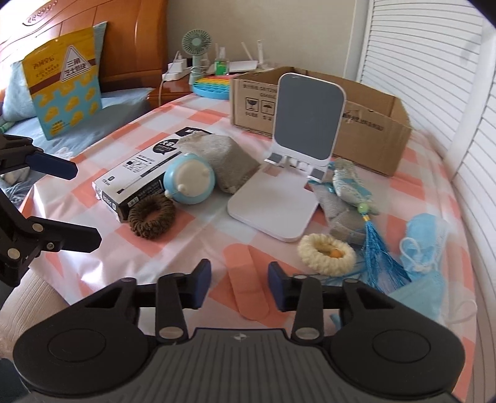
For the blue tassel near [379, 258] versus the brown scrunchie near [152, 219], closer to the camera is the blue tassel.
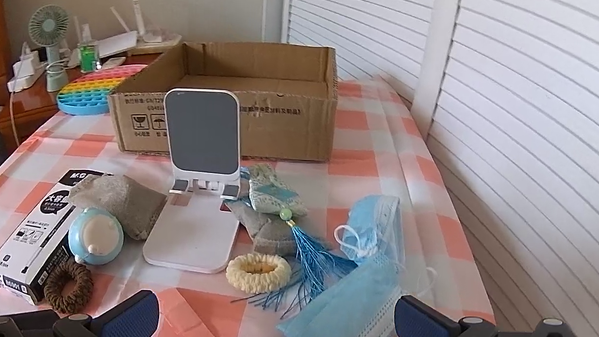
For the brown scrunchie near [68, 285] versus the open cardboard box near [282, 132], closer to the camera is the brown scrunchie.
